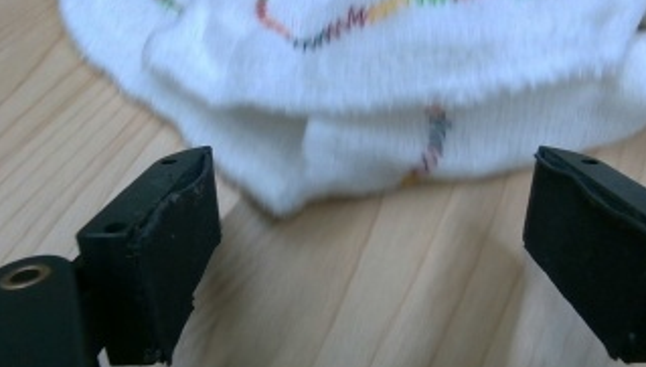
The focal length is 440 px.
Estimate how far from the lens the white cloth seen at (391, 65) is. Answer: That's 9.5 cm.
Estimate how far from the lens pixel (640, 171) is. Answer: That's 11.6 cm.
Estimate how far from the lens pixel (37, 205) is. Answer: That's 10.7 cm.
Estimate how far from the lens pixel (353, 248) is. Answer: That's 10.4 cm.
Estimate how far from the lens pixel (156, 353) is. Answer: That's 6.8 cm.
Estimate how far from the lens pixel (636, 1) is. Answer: That's 9.6 cm.
